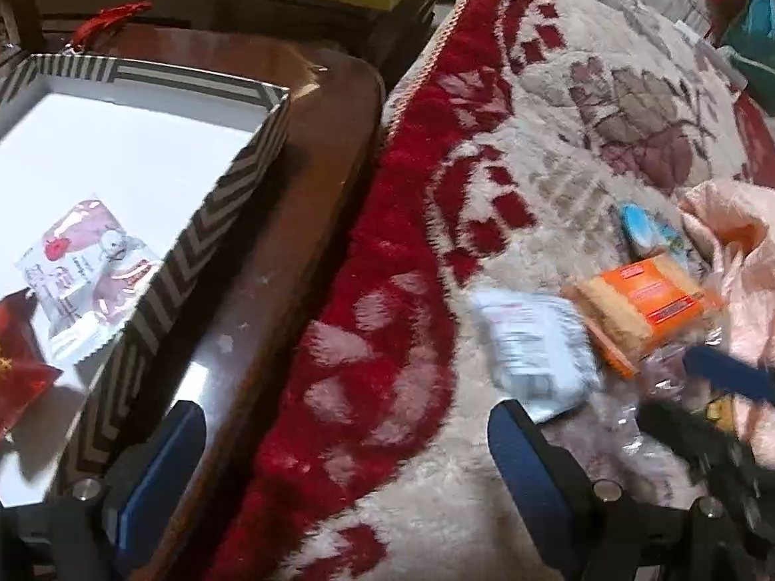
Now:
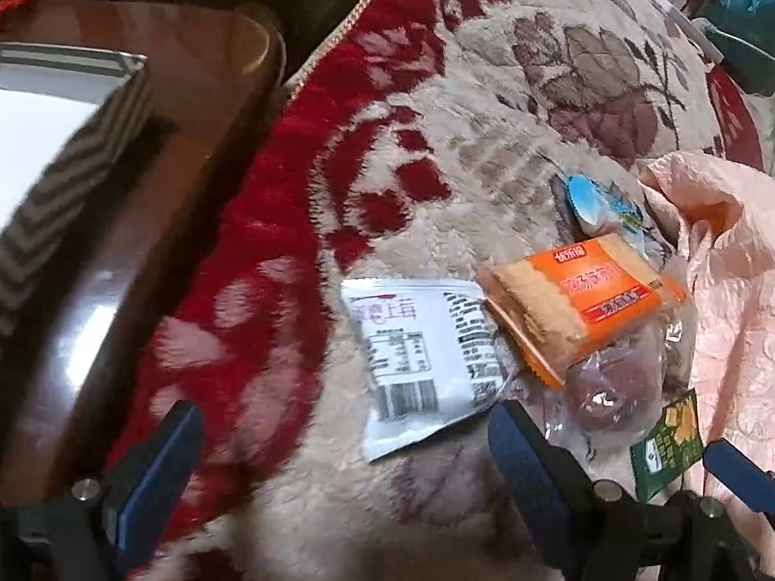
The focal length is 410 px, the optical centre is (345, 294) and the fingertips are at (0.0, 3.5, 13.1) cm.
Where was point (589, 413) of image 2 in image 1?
[654, 397]
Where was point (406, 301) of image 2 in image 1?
[526, 310]
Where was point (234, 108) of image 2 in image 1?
[356, 141]
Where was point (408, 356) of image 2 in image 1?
[532, 354]
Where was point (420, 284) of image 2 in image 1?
[528, 296]
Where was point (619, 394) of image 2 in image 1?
[679, 380]
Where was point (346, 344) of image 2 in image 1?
[469, 344]
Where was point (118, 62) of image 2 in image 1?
[257, 91]
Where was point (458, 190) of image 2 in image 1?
[541, 219]
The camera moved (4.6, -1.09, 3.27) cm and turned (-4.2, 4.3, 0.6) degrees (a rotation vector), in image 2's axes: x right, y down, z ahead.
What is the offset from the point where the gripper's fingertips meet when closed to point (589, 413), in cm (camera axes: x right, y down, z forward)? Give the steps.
In image 1: (654, 397)
Lens distortion: too large to triangulate
Depth ≈ 14.8 cm
Right of the camera ≈ 10.4 cm
Down from the camera ≈ 5.1 cm
Offset = (right, down, depth) − fingertips = (10.4, 5.1, 14.8) − (0.0, 3.5, 13.1) = (10.4, 1.6, 1.7) cm
Would the fingertips close on that exact spot? no
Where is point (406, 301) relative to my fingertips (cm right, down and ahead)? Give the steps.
In image 1: (526, 310)
Lens distortion: too large to triangulate
Depth ≈ 16.0 cm
Right of the camera = (x − centre x) × depth ÷ focal length = (406 − 345) × 16.0 ÷ 410 = 2.4 cm
Down from the camera = (y − centre y) × depth ÷ focal length = (301 − 294) × 16.0 ÷ 410 = 0.3 cm
Offset = (right, down, depth) − fingertips = (2.4, 0.3, 16.0) − (0.0, 3.5, 13.1) = (2.4, -3.2, 2.9) cm
Would the fingertips close on that exact spot? no
